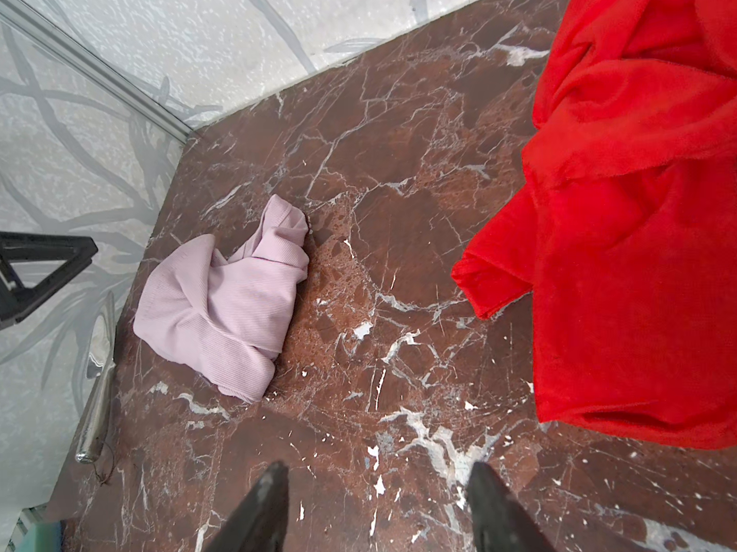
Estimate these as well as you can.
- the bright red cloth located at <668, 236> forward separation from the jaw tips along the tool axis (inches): 3.8
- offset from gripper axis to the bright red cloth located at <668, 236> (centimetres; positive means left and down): (-14.5, -2.9)
